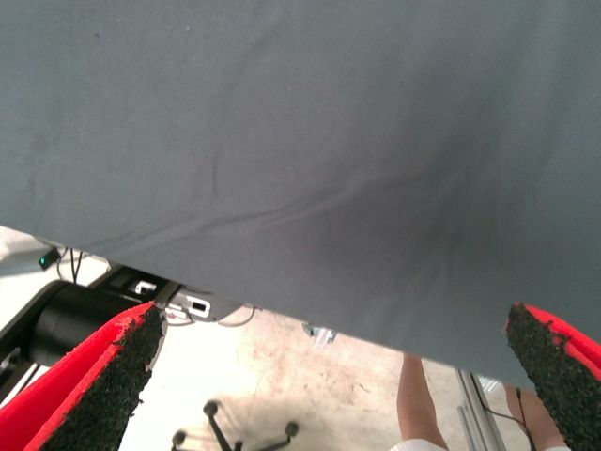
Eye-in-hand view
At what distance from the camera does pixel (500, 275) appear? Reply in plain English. It's about 23.8 cm away.
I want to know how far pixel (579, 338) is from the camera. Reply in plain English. Estimated at 7.7 cm.
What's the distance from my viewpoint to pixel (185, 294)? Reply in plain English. About 100.6 cm from the camera.
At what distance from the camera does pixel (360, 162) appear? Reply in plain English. It's 21.0 cm away.
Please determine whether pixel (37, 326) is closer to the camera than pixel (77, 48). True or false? false
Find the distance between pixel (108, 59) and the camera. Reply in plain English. Around 19.4 cm.
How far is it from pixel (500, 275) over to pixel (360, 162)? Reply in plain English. Straight line: 12.3 cm.
